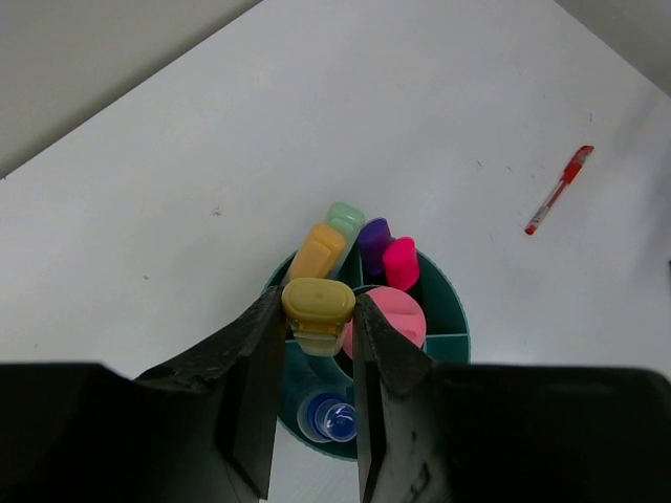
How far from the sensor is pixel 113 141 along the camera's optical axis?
367mm

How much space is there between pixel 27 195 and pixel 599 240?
557 mm

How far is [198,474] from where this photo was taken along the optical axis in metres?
0.063

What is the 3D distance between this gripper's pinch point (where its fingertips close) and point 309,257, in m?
0.099

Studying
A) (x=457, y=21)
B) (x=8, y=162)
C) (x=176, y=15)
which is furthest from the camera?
(x=457, y=21)

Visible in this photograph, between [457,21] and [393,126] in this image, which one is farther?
[457,21]

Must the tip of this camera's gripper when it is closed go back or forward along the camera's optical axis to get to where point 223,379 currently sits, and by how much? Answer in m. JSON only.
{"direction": "back", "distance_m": 0.079}

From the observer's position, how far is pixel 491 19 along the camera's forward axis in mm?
511

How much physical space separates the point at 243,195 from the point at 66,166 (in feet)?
0.498

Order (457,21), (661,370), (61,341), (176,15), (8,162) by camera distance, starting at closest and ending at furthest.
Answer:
(61,341), (8,162), (176,15), (661,370), (457,21)

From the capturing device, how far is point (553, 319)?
0.408m

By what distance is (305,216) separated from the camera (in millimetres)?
386

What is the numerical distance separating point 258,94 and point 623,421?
43.1 centimetres

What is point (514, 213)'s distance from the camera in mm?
435

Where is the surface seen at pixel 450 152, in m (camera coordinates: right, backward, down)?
(0.123, -0.441, -0.110)

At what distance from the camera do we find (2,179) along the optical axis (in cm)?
33.8

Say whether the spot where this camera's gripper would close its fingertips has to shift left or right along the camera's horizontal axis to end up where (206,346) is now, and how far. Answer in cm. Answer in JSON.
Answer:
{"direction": "left", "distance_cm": 2.3}

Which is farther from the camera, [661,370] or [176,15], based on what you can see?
[661,370]

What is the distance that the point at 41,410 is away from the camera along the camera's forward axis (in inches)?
1.26

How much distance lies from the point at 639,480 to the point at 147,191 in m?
0.390

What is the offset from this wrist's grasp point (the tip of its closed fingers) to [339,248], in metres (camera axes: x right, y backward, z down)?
(0.008, -0.094, -0.020)

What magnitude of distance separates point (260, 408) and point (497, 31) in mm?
561

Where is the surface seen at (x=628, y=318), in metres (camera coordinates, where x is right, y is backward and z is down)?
(0.306, -0.426, 0.066)

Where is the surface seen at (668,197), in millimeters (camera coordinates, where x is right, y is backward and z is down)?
(397, -485, -69)

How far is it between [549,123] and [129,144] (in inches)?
17.98

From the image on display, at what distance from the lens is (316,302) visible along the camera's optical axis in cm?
12.9

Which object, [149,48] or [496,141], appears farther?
[496,141]
